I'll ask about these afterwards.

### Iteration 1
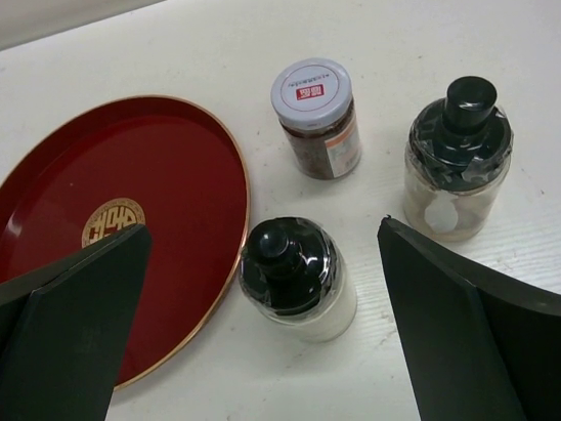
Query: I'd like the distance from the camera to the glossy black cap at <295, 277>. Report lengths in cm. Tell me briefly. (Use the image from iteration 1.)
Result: Looks like 21.4 centimetres.

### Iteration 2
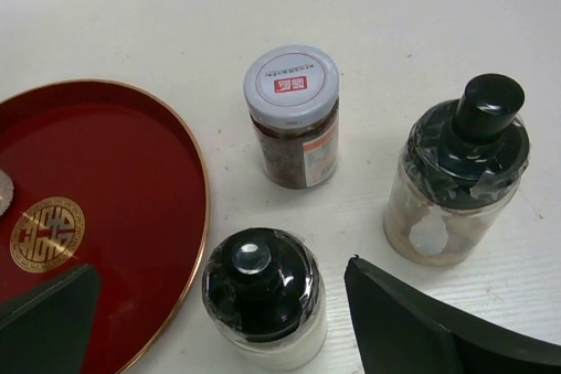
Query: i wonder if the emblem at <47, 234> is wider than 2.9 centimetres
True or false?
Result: True
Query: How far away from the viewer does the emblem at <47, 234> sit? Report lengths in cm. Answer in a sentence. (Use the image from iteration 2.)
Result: The depth is 37.3 centimetres.
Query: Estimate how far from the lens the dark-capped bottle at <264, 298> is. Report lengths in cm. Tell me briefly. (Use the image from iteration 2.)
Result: 19.3 centimetres.
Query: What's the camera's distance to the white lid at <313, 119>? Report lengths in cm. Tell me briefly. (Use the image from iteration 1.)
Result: Depth: 29.2 centimetres.
